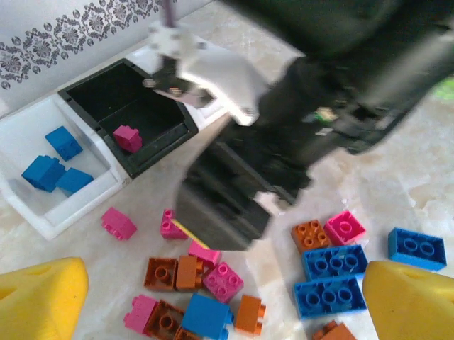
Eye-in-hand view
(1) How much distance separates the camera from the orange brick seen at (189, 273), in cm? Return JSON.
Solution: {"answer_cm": 28.8}
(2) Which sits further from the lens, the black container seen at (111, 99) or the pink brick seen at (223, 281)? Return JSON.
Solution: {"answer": "black container"}
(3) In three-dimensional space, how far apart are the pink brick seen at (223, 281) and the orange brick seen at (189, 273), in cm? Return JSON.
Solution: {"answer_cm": 3.6}
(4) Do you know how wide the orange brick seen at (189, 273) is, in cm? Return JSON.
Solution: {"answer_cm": 2.6}
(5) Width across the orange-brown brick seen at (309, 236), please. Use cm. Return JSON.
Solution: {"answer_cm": 3.5}
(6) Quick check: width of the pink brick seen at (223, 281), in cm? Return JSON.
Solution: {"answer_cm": 3.3}
